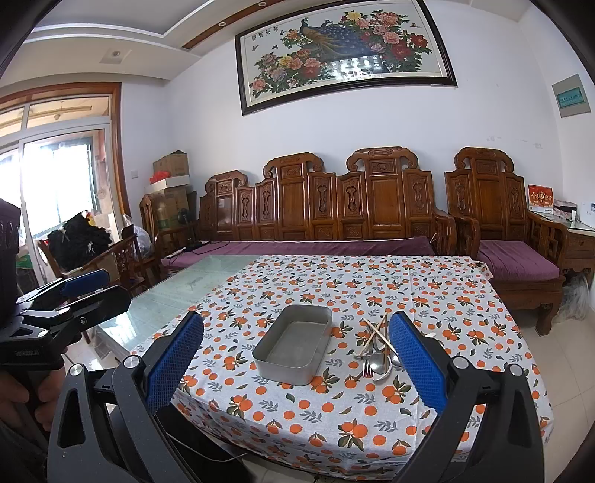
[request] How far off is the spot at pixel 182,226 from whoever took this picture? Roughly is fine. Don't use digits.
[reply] Two hundred centimetres.
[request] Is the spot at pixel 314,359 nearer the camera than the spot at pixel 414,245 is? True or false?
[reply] True.
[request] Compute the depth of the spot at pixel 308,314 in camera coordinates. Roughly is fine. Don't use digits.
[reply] Fifty-seven centimetres.
